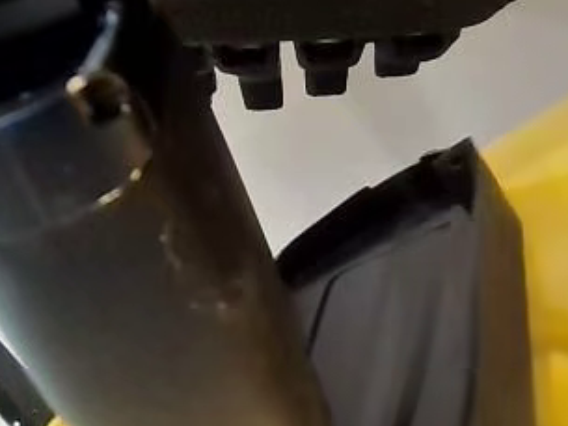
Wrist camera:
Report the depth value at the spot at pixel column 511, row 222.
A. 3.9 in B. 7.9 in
B
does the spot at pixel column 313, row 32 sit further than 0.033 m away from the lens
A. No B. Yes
B
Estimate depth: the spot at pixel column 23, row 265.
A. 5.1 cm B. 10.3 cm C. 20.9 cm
A
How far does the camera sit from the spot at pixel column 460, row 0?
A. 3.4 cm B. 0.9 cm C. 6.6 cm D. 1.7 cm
C
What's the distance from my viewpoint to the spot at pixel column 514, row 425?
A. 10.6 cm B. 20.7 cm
A
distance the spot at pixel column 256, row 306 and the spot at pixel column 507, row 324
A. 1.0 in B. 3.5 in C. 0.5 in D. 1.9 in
B
